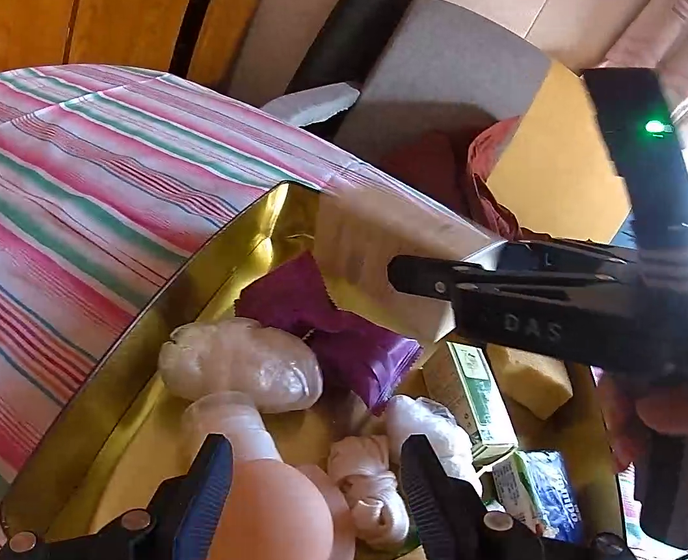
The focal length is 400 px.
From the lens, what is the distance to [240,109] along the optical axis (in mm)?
493

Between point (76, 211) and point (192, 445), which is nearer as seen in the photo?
point (192, 445)

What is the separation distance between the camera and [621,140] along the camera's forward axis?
0.10m

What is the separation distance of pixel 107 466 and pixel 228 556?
0.07 meters

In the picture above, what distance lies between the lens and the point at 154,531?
0.06 metres

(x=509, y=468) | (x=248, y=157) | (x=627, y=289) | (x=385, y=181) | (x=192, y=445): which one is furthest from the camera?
(x=385, y=181)

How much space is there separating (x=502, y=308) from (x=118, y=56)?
96.1cm

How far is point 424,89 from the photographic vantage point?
90.7cm

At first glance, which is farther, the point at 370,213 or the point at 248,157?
the point at 248,157

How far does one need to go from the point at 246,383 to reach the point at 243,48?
138.3 cm

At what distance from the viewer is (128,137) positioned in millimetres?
343

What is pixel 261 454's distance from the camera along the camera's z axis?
5.42 inches

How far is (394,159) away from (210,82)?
695 mm

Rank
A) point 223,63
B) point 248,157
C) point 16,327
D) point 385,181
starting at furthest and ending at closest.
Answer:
point 223,63, point 385,181, point 248,157, point 16,327

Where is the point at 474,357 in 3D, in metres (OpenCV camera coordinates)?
(0.081, 0.046, 0.234)

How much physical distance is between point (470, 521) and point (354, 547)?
0.08m

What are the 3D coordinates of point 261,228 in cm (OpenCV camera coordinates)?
(-5.8, -3.7, 27.6)

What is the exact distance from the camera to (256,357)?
167 mm

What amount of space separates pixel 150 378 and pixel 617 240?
112.3 centimetres

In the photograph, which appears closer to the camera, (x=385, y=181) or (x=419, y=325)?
(x=419, y=325)

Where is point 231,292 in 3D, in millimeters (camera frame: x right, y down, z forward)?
(-71, 7, 244)

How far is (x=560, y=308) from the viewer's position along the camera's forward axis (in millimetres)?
113

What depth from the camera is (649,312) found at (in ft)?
0.32
